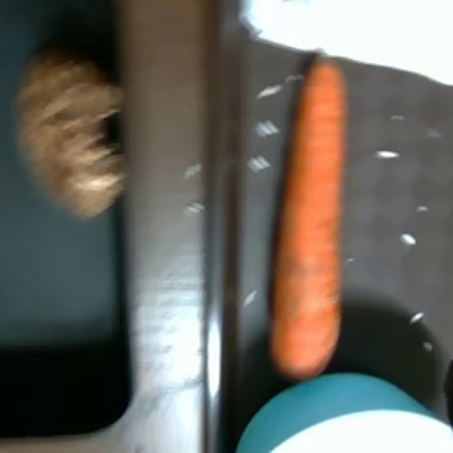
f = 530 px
[request] Is the width of the carrot above 39mm?
[reply] no
[request] Work out how far the carrot is from the camera's viewpoint. Report lengths in mm.
[reply] 216
[request] What is the true length of the carrot, not its size in pixels, in mm?
[reply] 133
